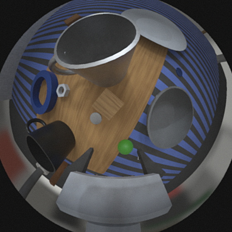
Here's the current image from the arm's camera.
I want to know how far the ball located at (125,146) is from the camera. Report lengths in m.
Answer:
0.128 m
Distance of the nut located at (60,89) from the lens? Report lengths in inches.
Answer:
5.0 in
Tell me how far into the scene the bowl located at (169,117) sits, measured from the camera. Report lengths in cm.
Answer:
13.9 cm
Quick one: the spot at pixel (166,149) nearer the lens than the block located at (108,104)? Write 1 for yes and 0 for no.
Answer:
0
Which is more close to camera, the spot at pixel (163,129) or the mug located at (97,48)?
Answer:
The mug located at (97,48)
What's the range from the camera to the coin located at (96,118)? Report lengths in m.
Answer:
0.144 m
